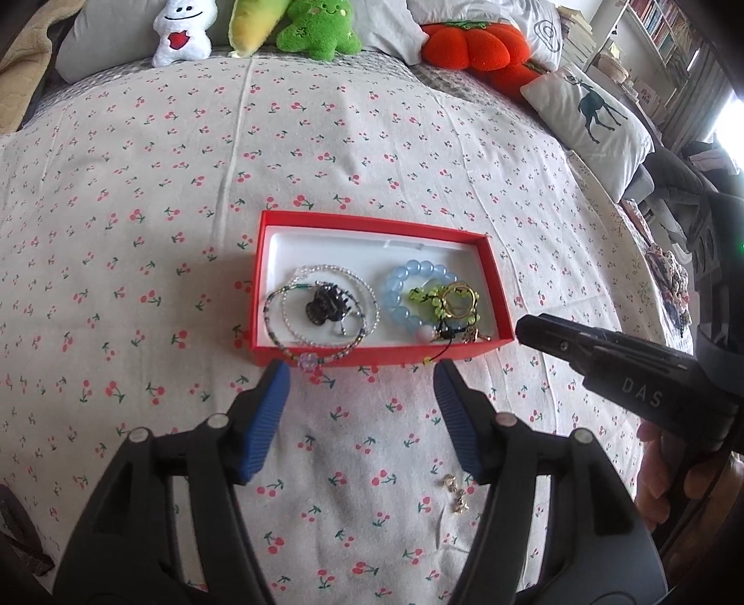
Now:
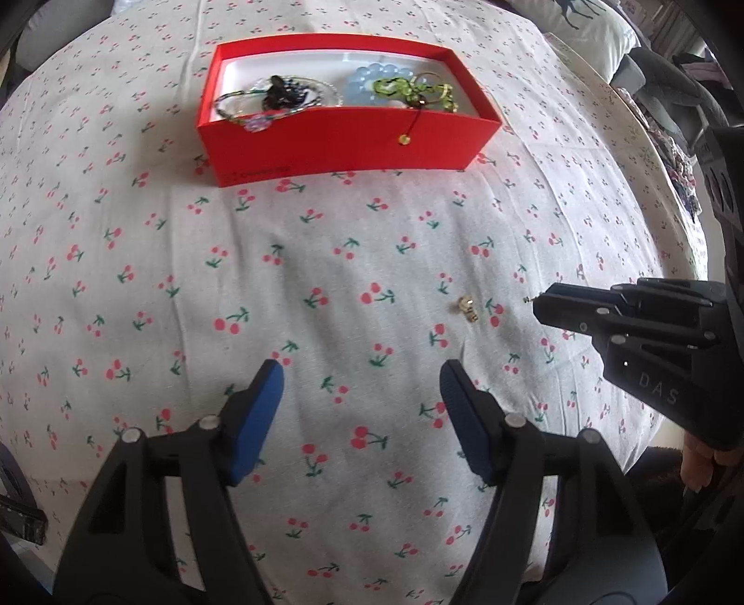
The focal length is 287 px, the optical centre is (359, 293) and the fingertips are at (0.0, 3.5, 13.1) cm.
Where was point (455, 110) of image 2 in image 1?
[477, 330]
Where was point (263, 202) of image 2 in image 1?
[298, 392]
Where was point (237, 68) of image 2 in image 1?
[281, 240]
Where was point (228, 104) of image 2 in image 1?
[275, 310]
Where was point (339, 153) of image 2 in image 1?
[369, 361]
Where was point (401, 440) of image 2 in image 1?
[387, 570]
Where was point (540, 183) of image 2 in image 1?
[535, 360]
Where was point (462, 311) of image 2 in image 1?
[446, 485]
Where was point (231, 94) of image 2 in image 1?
[277, 291]
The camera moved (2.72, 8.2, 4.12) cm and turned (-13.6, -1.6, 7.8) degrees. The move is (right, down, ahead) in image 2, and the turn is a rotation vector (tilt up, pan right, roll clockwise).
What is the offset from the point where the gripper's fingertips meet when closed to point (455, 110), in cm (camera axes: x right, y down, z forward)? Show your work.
Match in image 1: (477, 330)
Lens distortion: too large to triangulate
Depth by eye ≈ 15.2 cm
Right of the camera ≈ 6.3 cm
Down from the camera ≈ -11.9 cm
Offset = (right, down, depth) − fingertips = (6.3, -11.9, 15.2) − (0.0, 3.5, 13.1) = (6.3, -15.4, 2.1) cm
Would closing now pinch that exact spot? no
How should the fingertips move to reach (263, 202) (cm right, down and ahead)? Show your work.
Match in image 1: (298, 392)
Lens distortion: too large to triangulate
Depth by eye ≈ 15.8 cm
Right of the camera ≈ -5.7 cm
Down from the camera ≈ -5.4 cm
Offset = (right, down, depth) − fingertips = (-5.7, -5.4, 15.8) − (0.0, 3.5, 13.1) = (-5.7, -8.9, 2.7) cm
Would closing now pinch that exact spot? no
